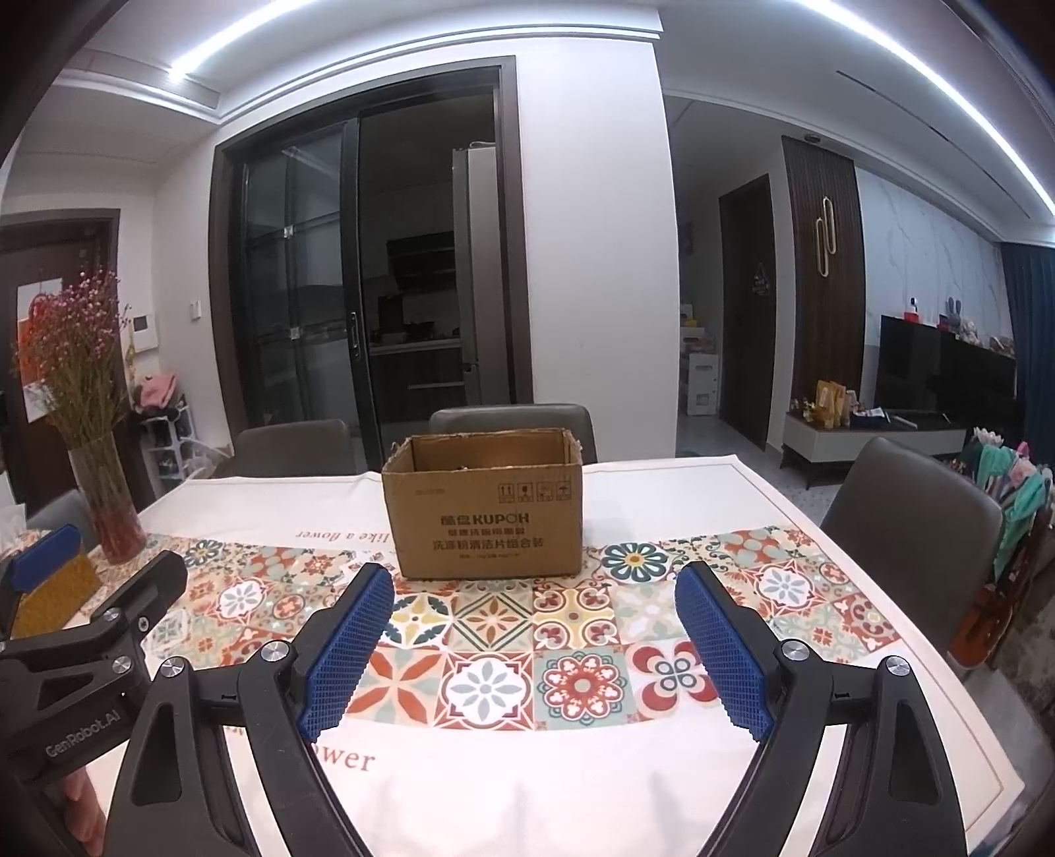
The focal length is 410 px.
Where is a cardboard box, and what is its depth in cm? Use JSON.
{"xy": [492, 504], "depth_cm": 45.7}
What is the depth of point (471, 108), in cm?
173.2
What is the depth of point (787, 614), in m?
0.381
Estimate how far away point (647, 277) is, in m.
1.414
